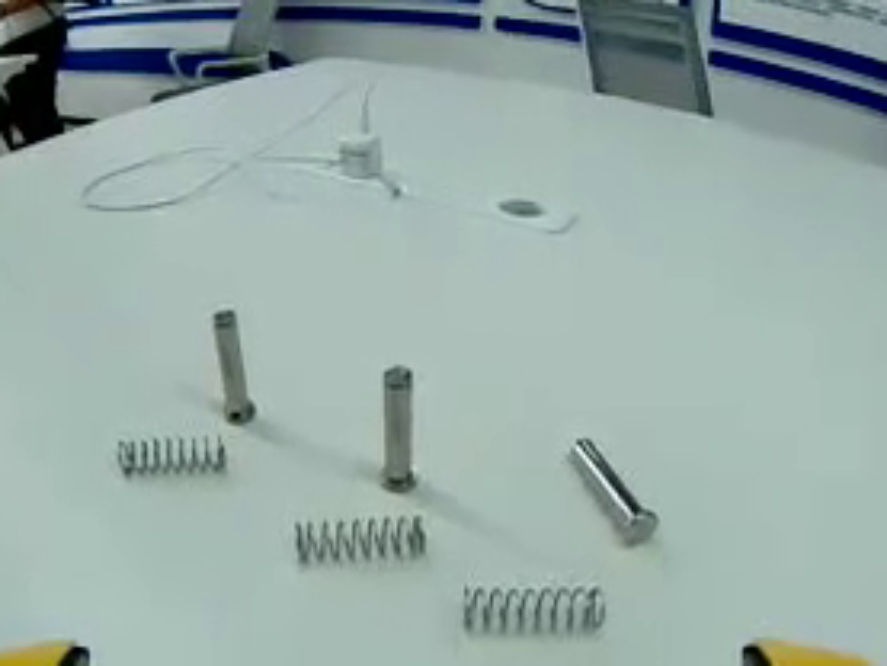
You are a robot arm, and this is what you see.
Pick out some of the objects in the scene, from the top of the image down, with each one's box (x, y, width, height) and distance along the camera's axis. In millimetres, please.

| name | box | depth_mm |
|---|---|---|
| white power adapter | [339, 131, 45, 48] | 621 |
| metal pin | [211, 311, 45, 115] | 328 |
| metal pin | [381, 365, 35, 128] | 266 |
| metal spring | [115, 435, 112, 42] | 305 |
| metal pin | [570, 439, 90, 105] | 261 |
| metal spring | [295, 516, 131, 48] | 266 |
| metal spring | [461, 586, 144, 51] | 235 |

